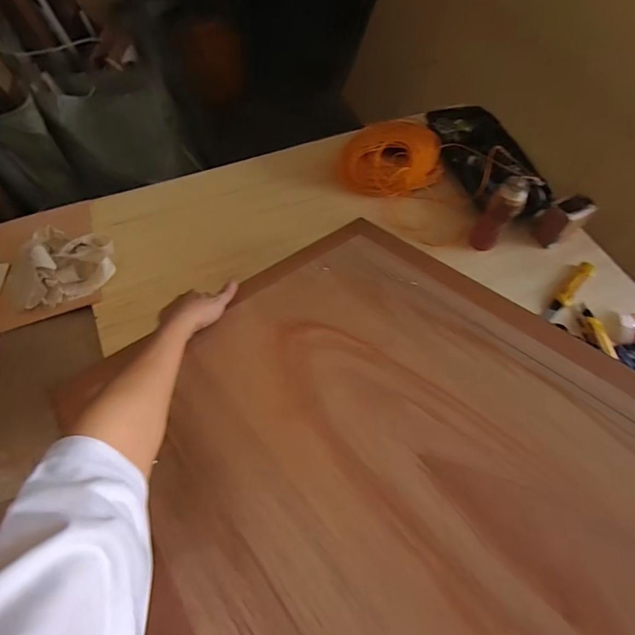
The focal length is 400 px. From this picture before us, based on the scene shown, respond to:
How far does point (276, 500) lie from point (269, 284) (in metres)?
0.336

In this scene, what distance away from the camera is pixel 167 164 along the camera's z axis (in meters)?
1.403

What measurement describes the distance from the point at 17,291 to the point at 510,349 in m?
0.855

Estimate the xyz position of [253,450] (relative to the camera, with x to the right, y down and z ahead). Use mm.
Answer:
(-73, 153, 457)

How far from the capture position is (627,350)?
73.2 cm

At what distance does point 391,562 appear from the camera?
368 mm

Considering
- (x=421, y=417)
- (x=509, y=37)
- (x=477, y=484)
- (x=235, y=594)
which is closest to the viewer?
(x=235, y=594)

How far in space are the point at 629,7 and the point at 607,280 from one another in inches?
39.05

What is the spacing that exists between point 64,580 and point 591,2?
5.991 ft

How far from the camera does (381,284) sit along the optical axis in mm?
622

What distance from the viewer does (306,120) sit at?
5.984 ft

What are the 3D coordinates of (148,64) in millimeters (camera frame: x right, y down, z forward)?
(-601, -898, 1413)

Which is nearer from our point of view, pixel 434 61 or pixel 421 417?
pixel 421 417

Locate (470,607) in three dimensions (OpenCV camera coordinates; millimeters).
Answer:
(132, 249, 341)

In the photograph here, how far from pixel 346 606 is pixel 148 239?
727 millimetres

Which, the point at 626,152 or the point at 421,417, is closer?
the point at 421,417

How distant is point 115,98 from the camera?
1.236 m

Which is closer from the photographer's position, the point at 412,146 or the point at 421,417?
the point at 421,417

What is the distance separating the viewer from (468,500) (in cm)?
40.0

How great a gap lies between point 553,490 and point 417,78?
5.451 feet

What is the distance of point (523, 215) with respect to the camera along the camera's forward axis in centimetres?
85.5

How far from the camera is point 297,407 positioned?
1.617ft

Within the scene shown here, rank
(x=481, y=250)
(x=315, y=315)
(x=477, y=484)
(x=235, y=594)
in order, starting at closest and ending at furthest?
1. (x=235, y=594)
2. (x=477, y=484)
3. (x=315, y=315)
4. (x=481, y=250)
